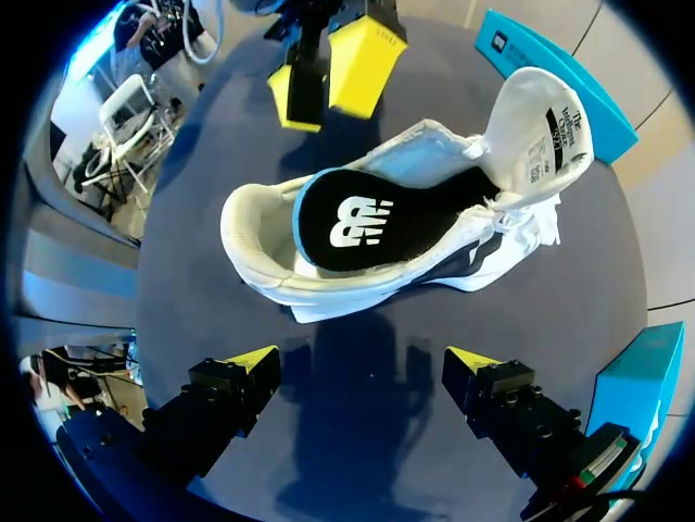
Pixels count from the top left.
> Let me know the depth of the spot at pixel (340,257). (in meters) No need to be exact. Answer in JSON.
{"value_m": 0.13}
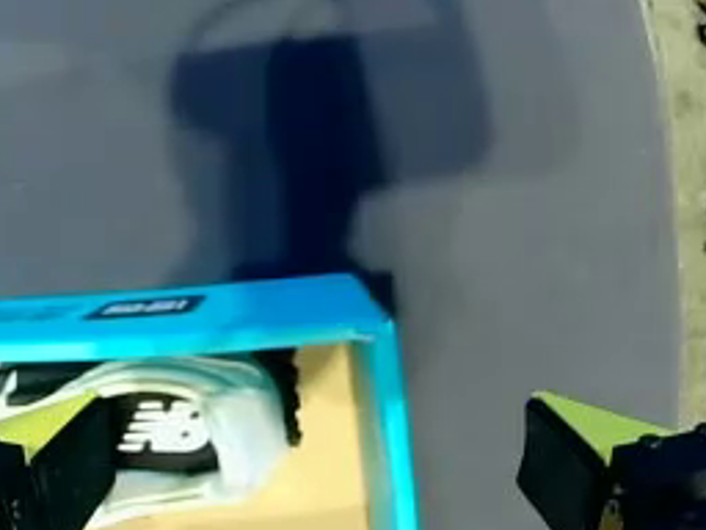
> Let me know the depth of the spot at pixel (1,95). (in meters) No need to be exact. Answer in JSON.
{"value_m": 0.32}
